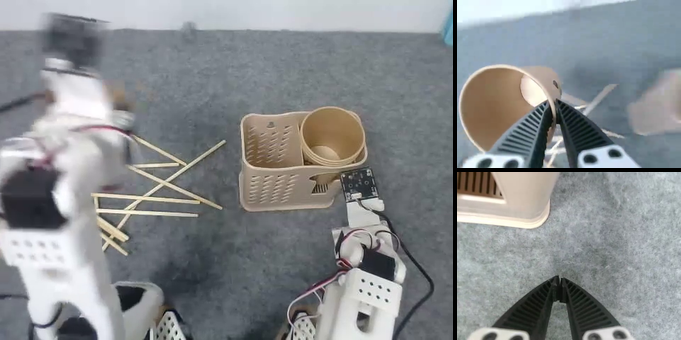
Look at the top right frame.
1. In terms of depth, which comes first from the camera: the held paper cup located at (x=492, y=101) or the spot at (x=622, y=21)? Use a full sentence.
Between the held paper cup located at (x=492, y=101) and the spot at (x=622, y=21), the one closer to the camera is the held paper cup located at (x=492, y=101).
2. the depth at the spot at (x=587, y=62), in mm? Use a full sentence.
From the viewpoint of this photo, the spot at (x=587, y=62) is 350 mm away.
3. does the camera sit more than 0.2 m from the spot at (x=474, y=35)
yep
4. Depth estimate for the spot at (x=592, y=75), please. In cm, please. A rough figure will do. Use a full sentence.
Looking through the camera, the spot at (x=592, y=75) is about 34 cm away.
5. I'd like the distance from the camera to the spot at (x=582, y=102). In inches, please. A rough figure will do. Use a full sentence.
The spot at (x=582, y=102) appears at a camera distance of 13 in.
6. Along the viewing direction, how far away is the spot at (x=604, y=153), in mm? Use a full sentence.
The spot at (x=604, y=153) appears at a camera distance of 75 mm.
